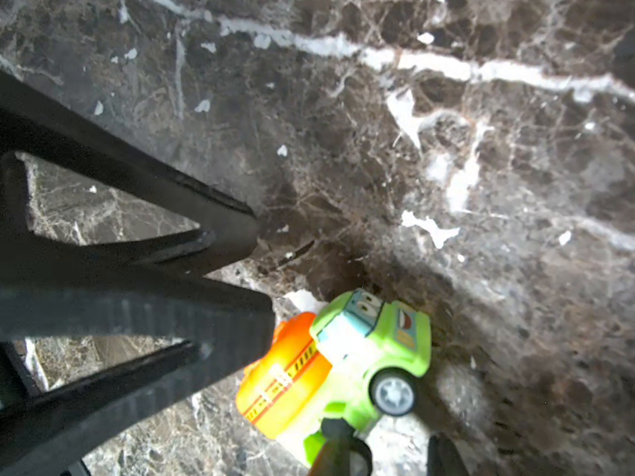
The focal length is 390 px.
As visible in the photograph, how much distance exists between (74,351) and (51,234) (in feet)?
0.190

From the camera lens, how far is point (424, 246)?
0.387ft

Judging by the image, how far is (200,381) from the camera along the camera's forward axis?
94mm

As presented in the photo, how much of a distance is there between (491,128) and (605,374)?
69mm

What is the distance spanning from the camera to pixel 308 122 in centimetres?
14.3

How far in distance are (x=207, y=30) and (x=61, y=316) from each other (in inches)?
5.35

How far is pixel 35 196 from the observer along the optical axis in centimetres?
23.7

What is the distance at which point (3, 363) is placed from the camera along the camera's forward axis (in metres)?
0.248

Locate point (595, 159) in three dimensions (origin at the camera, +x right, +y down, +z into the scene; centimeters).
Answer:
(7.3, -1.9, 9.2)

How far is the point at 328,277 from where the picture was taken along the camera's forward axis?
13.7cm

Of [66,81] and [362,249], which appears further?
[66,81]

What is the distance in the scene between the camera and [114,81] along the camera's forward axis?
0.668ft

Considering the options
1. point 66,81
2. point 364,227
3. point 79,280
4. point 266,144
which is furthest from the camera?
point 66,81

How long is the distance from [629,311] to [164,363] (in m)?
0.111

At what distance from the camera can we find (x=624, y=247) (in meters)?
0.089

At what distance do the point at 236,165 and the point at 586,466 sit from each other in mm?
146

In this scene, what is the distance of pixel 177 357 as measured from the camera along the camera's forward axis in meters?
0.092

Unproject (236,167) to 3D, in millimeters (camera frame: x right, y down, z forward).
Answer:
(-30, -26, 161)

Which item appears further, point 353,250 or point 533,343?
point 353,250

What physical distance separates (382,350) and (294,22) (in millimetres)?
115

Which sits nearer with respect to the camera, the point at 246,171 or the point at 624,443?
the point at 624,443

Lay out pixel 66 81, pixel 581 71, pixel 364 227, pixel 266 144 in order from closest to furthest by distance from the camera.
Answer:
pixel 581 71
pixel 364 227
pixel 266 144
pixel 66 81

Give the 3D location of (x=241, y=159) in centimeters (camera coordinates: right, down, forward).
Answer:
(-2.8, -2.8, 16.0)
